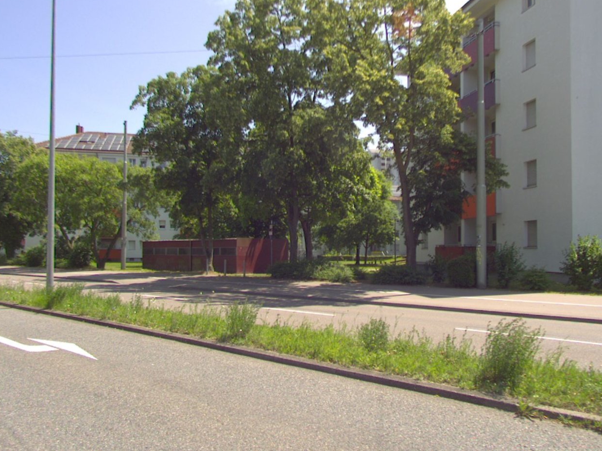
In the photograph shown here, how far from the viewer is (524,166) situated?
22220mm

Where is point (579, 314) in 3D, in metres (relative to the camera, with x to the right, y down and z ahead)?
(6.36, 1.98, 10.94)

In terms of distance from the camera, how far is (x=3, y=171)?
155ft

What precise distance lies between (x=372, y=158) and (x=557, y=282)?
28.9 feet

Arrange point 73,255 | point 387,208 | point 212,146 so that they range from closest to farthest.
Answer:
point 212,146
point 73,255
point 387,208

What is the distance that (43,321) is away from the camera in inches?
400

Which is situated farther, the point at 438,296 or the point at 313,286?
the point at 313,286

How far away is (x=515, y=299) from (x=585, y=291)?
3.46m

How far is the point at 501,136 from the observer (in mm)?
23753

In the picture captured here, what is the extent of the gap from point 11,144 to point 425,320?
175 ft

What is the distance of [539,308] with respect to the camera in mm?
12449

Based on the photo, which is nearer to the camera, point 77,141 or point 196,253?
point 196,253

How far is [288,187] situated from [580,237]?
41.8 ft

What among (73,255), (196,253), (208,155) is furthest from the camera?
(73,255)

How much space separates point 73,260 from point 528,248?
3310 centimetres

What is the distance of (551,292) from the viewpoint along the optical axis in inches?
623

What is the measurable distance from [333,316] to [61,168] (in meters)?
33.9

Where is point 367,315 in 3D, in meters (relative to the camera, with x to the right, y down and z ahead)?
(1.61, 2.13, 11.69)

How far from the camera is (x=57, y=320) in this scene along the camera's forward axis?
10.3 m

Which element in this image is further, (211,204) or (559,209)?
(211,204)

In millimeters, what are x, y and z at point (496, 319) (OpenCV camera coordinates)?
(4522, 2101, 11070)

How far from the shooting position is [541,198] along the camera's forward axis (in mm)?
20979

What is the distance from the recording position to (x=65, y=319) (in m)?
10.1
